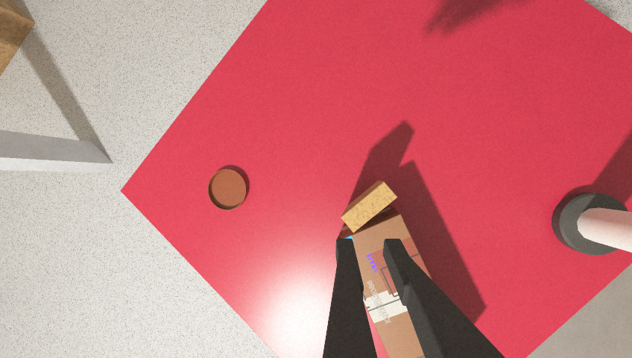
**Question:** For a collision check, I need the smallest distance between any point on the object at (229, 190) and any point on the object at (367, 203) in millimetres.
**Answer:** around 182 mm

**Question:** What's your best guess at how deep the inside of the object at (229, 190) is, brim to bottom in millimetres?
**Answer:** around 9 mm

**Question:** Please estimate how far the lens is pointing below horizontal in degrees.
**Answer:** around 80°

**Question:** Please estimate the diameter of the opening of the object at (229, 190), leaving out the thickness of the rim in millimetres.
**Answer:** around 73 mm

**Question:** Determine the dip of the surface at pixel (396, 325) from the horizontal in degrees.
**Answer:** around 0°

